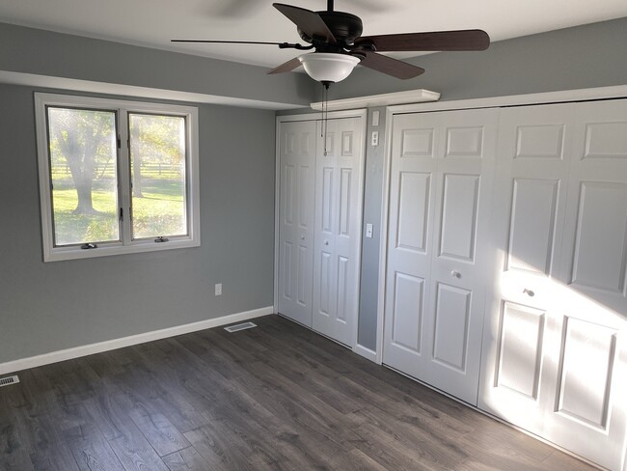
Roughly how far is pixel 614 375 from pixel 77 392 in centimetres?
342

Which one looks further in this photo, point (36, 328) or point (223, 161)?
point (223, 161)

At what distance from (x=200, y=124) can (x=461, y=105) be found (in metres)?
2.33

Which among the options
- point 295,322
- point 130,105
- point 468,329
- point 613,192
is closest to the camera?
point 613,192

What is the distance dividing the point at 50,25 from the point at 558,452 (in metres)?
3.99

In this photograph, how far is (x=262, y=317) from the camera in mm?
4871

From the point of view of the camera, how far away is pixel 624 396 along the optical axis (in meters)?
2.44

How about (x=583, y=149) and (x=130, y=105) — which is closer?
(x=583, y=149)

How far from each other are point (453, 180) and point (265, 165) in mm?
2151

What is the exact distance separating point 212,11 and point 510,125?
187 cm

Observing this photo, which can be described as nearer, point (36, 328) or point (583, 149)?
point (583, 149)

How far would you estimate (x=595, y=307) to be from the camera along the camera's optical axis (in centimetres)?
252

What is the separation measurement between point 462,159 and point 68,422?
308 centimetres

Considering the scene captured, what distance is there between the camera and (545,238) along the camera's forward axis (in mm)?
2701

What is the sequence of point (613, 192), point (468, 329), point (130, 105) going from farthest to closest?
1. point (130, 105)
2. point (468, 329)
3. point (613, 192)

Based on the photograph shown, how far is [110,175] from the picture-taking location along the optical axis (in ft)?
12.5

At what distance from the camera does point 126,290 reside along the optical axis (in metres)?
3.97

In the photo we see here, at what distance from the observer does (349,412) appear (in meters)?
3.07

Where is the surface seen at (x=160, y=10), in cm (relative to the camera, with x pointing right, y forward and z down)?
(-82, 244, -121)

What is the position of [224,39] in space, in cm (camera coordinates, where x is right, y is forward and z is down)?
(-60, 305, -132)

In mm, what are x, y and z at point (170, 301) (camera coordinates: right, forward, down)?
(-1338, 4242, 617)

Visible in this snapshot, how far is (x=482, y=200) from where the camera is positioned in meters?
2.99

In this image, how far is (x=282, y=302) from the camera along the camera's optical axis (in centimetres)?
490
